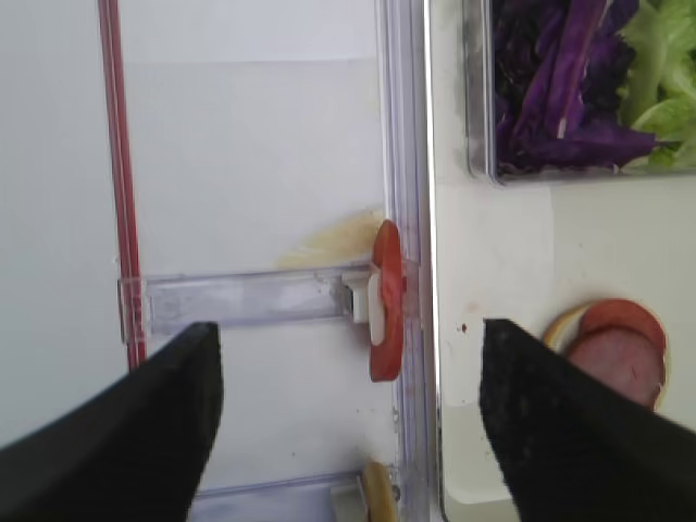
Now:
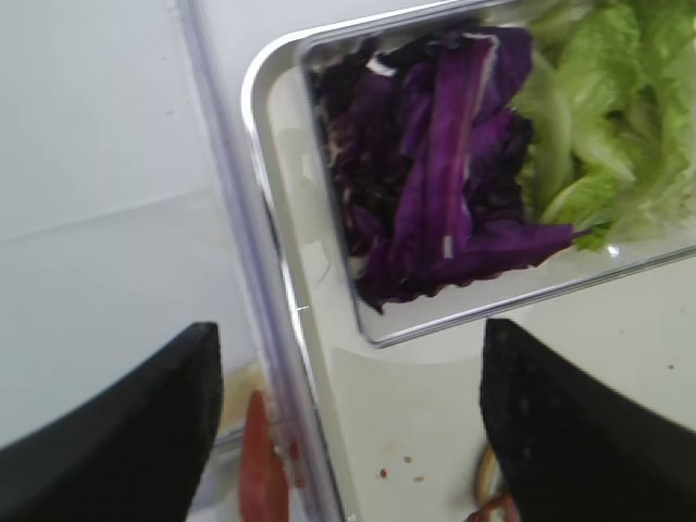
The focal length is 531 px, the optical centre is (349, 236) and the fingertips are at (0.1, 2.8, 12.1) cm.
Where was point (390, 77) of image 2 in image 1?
out of view
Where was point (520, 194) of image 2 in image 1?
[618, 103]
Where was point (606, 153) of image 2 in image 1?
[687, 83]
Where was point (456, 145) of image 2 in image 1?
[582, 48]
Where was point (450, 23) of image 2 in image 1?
out of view
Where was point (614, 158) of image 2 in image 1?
[692, 89]
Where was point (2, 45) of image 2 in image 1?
out of view
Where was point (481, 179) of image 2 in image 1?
[591, 84]
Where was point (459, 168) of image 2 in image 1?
[581, 65]
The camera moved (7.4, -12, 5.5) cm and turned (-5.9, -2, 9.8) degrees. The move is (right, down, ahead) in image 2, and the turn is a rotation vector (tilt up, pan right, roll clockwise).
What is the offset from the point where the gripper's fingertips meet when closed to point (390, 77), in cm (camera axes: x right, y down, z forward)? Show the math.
In image 1: out of view, so can't triangulate
Depth by eye ≈ 23.9 cm
Right of the camera = (x - centre x) × depth / focal length = (390 - 349) × 23.9 / 531 = 1.8 cm
Down from the camera = (y - centre y) × depth / focal length = (77 - 236) × 23.9 / 531 = -7.2 cm
From the fingertips = (right, down, depth) - fingertips = (1.8, -7.2, 23.9) - (0.1, 2.8, 12.1) = (1.7, -10.0, 11.8) cm
Between the fingers? no
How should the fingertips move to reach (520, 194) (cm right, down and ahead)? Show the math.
In image 1: (618, 103)
Lens distortion: small
With the camera's turn undone = (618, 103) rotated by (5.9, 2, -9.8) degrees = (619, -8)
Parallax in y = -8 - 194 = -202 px
Pixels from centre = -8 - 236 = -244 px
Depth = (focal length × move down - pixels from centre × move ahead) / parallax = (531 × (-12) - (-244) × 5.5) / (-202) = (-6372 - (-1342)) / (-202) = -5030 / (-202) = 24.9 cm
Right of the camera = (x - centre x) × depth / focal length = (520 - 349) × 24.9 / 531 = 8.0 cm
Down from the camera = (y - centre y) × depth / focal length = (194 - 236) × 24.9 / 531 = -2.0 cm
From the fingertips = (right, down, depth) - fingertips = (8.0, -2.0, 24.9) - (0.1, 2.8, 12.1) = (7.9, -4.8, 12.8) cm
Between the fingers? no
